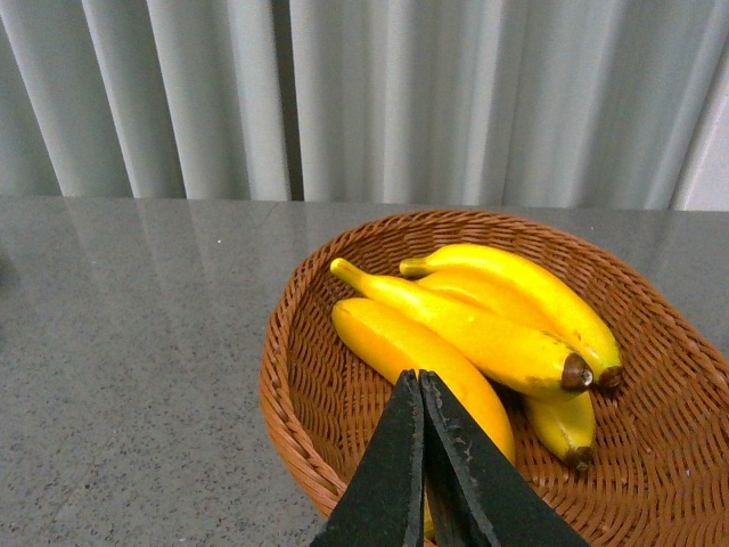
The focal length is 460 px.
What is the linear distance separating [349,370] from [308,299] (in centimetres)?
5.9

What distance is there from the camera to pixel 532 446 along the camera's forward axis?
27.1 centimetres

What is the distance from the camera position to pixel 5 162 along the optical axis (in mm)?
666

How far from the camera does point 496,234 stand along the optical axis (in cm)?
41.5

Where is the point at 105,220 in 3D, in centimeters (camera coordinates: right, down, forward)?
(-33.9, -7.6, 58.7)

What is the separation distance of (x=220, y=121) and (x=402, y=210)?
0.28 m

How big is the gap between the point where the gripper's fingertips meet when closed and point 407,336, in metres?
0.20

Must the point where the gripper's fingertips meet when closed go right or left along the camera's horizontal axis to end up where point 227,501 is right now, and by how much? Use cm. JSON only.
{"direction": "left", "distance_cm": 8.3}

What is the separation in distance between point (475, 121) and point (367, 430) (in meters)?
0.45

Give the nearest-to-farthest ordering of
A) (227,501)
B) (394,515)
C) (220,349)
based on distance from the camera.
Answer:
(394,515) → (227,501) → (220,349)

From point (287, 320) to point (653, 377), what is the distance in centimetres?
23.0

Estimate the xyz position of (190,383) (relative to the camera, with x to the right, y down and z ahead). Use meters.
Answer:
(-0.126, 0.075, 0.327)

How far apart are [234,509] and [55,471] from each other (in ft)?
0.38

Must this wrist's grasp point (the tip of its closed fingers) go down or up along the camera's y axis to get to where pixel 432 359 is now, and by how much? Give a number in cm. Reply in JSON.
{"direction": "down", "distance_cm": 2.6}

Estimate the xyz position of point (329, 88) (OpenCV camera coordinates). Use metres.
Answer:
(-0.045, -0.243, 0.577)

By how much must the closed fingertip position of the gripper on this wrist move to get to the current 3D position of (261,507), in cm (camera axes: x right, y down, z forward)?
(-6.4, 10.1, 14.3)

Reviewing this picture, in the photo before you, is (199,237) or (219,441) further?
(199,237)

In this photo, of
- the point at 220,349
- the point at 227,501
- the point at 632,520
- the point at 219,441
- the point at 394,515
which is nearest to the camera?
the point at 394,515

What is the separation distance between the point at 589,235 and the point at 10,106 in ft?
2.61

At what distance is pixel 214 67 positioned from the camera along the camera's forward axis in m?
0.58

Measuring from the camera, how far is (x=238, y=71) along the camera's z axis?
573 mm

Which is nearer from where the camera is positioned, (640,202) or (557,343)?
(557,343)

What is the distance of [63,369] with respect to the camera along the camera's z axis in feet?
1.11

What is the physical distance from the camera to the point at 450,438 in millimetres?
76

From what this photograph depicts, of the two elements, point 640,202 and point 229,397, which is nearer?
point 229,397

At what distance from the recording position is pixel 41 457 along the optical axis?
27.2 cm

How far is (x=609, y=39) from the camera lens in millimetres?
514
